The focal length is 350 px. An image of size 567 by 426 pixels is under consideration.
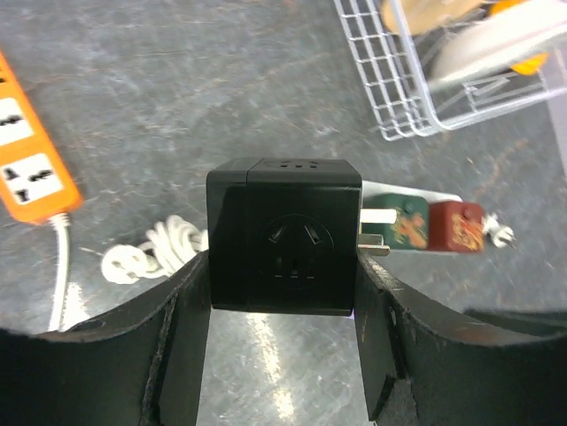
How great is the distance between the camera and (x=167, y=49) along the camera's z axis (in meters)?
0.362

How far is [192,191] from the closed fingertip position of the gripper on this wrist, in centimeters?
23.4

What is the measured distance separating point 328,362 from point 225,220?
32.5 centimetres

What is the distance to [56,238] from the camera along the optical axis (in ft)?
1.010

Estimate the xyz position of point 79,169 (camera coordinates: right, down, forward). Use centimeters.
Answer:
(-19.4, -4.1, 32.0)

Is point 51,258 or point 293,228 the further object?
point 51,258

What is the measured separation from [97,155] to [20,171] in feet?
0.211

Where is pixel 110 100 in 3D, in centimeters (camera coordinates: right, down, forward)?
(-17.3, -11.0, 33.5)

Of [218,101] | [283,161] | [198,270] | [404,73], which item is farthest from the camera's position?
[404,73]

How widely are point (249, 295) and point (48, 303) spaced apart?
25.9 cm

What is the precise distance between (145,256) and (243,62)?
239 millimetres

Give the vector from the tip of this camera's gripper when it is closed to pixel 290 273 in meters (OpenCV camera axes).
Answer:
(0.002, 0.004, -0.016)

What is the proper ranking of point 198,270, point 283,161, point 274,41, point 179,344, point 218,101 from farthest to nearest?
point 274,41
point 218,101
point 283,161
point 198,270
point 179,344

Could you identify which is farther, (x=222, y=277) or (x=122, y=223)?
(x=122, y=223)

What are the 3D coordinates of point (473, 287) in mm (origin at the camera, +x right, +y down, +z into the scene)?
(268, 105, 499)

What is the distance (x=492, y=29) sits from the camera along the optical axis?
13.22 inches

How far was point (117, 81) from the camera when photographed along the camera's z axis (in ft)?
1.114

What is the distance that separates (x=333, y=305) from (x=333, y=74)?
37.3 cm

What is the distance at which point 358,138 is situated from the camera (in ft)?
1.461

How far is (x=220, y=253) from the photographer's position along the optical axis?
0.435 feet

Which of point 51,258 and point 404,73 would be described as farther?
point 404,73

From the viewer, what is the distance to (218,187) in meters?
0.129

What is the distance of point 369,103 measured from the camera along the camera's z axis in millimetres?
457

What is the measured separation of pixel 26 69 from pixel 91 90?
2.10 inches

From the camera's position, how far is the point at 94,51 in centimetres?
33.4

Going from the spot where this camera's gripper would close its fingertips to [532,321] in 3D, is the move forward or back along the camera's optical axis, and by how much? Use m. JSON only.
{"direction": "forward", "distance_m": 0.108}

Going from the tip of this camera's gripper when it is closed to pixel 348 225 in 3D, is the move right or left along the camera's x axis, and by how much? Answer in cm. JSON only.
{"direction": "right", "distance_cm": 2.4}
